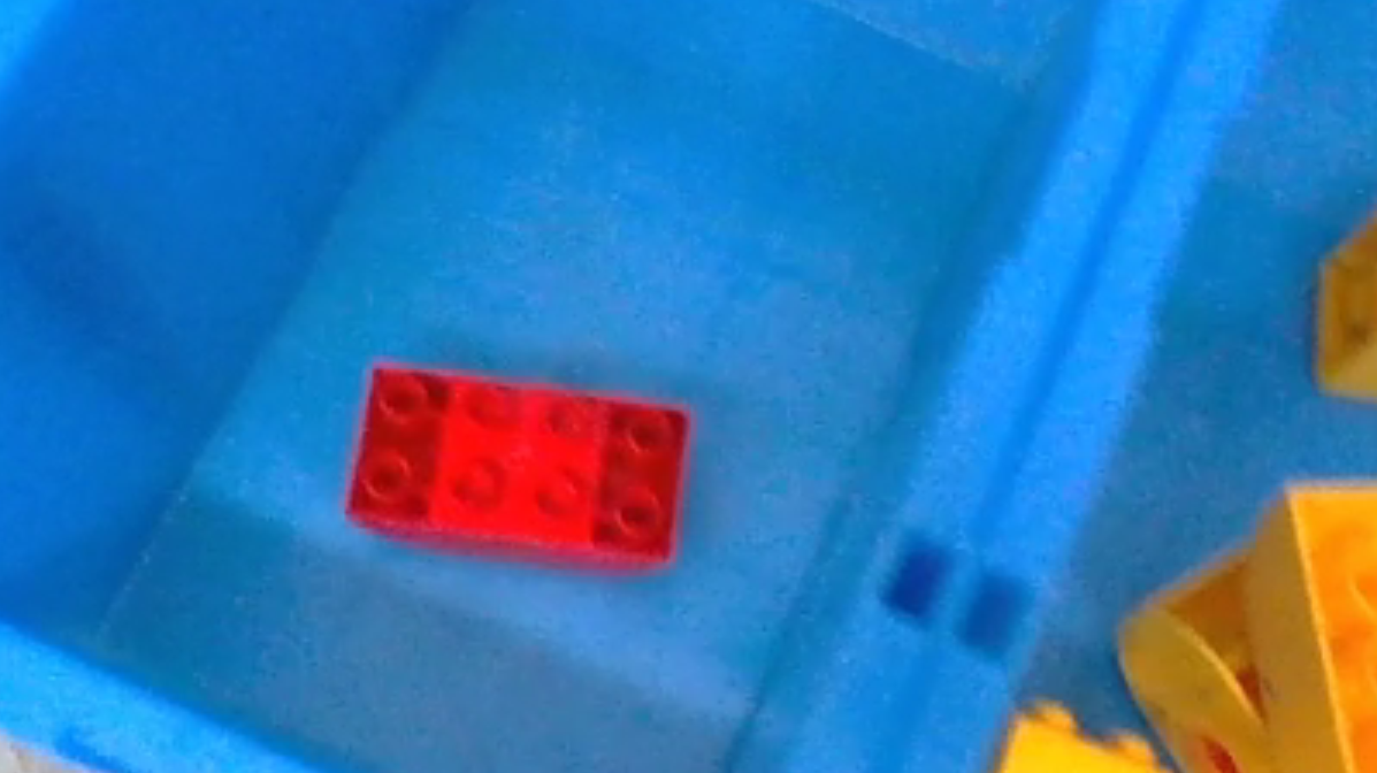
In the picture, is moving to the red lego located at 471,460 from the centre a move towards or away from the left edge?

towards

If this image were displayed mirrored, would the red lego located at 471,460 show up on the left or right half?

right

